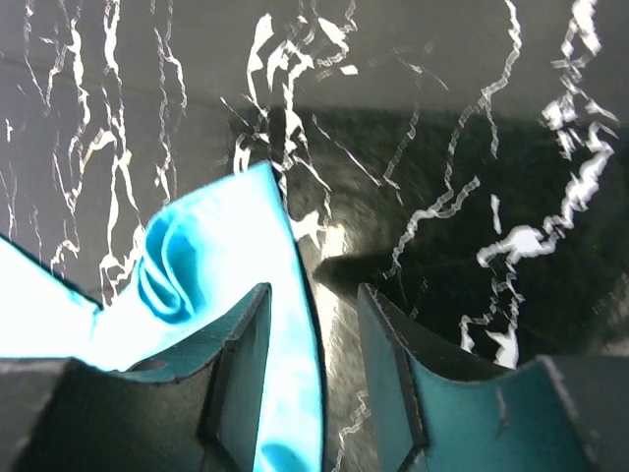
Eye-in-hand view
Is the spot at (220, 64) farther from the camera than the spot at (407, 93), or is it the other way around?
the spot at (220, 64)
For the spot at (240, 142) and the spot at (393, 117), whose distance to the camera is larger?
the spot at (240, 142)
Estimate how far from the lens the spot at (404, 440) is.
0.064 meters
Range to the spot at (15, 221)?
0.295 meters
